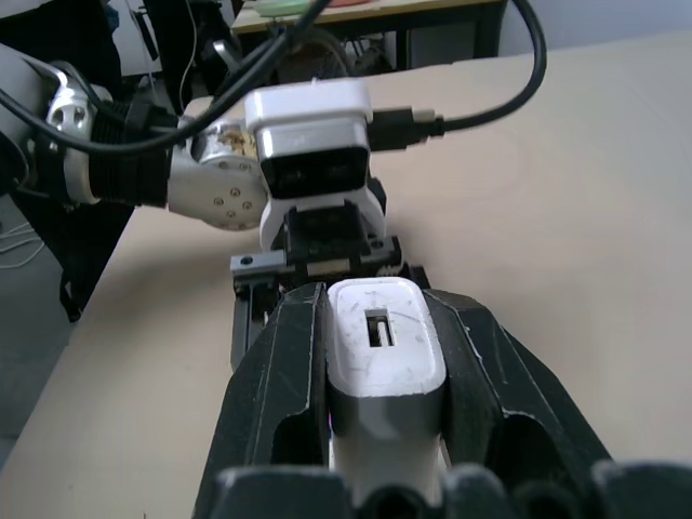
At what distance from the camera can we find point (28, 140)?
0.717ft

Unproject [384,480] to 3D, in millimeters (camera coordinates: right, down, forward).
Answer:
(9, 44, 83)

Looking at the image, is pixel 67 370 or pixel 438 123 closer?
pixel 438 123

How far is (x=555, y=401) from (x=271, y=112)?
0.13m

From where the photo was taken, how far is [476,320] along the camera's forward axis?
0.249 feet

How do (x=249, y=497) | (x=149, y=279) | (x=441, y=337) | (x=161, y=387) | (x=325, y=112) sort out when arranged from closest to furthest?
1. (x=249, y=497)
2. (x=441, y=337)
3. (x=325, y=112)
4. (x=161, y=387)
5. (x=149, y=279)

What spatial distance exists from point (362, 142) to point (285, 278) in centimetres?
7.1

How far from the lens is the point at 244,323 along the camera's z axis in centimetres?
18.2

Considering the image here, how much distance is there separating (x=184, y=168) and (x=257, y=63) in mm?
102

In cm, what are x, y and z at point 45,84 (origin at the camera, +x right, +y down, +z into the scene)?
(-16.3, -9.7, 23.3)

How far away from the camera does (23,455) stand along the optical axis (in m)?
0.19

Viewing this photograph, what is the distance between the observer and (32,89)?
226 millimetres

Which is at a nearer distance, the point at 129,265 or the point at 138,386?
the point at 138,386

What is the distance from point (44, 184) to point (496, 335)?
0.26 m

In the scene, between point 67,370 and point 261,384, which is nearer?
point 261,384

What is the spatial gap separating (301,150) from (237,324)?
7.9 centimetres

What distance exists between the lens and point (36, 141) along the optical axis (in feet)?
0.72

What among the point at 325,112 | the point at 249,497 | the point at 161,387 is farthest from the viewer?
the point at 161,387

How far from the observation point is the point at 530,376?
65 mm

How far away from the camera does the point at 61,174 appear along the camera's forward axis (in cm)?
23.2

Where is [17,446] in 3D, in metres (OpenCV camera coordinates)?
(-0.151, 0.087, 0.196)

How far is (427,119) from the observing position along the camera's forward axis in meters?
0.17

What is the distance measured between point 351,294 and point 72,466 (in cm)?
17.3
